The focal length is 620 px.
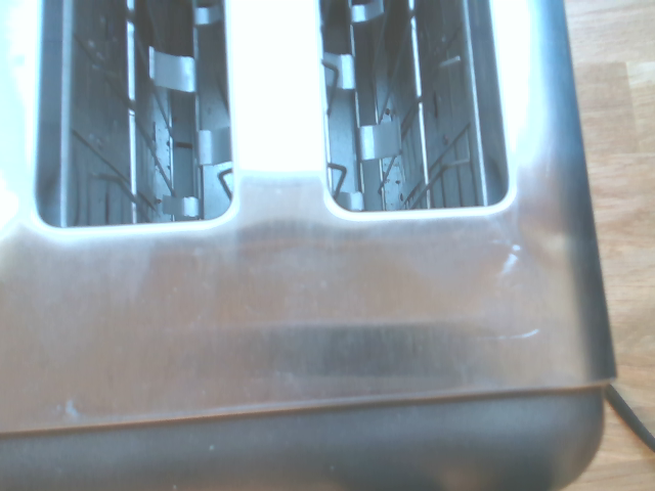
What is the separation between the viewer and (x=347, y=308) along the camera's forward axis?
11.7 cm

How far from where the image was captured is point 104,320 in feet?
0.372

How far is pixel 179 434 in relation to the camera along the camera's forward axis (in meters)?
0.114

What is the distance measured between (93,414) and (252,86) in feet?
0.224

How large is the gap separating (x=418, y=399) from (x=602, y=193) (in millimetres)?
245

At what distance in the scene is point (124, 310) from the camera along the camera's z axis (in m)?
0.114

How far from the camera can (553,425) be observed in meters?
0.124

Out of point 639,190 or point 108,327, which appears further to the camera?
point 639,190

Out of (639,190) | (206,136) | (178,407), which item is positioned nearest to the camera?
(178,407)

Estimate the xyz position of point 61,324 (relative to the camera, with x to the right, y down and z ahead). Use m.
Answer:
(-0.048, 0.015, 0.113)

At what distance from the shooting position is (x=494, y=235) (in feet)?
0.403

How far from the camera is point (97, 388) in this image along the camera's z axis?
112 mm

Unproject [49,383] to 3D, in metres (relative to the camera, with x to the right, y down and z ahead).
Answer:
(-0.050, 0.026, 0.111)

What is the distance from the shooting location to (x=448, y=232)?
0.400ft

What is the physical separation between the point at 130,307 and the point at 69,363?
0.014m

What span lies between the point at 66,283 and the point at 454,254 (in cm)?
7.3

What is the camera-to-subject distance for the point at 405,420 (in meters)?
0.118

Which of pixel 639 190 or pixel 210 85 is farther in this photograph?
pixel 639 190

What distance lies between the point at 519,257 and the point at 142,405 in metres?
0.076

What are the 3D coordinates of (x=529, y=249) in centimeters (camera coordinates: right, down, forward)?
(4.0, 0.2, 12.4)

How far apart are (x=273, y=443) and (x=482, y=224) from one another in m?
0.058

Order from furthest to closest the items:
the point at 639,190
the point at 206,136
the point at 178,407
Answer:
1. the point at 639,190
2. the point at 206,136
3. the point at 178,407

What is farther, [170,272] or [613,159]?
[613,159]
